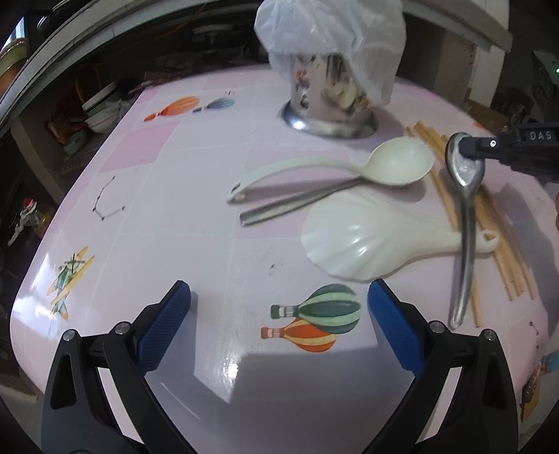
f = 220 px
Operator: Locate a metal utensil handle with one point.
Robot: (296, 205)
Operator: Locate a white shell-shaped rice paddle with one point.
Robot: (356, 240)
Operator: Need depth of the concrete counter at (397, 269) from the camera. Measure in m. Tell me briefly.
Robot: This image doesn't seem to have a concrete counter in it.
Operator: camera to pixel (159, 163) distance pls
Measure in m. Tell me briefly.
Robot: Measured from the camera, pixel (159, 163) is 0.20 m away.
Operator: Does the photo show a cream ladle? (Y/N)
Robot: Y.
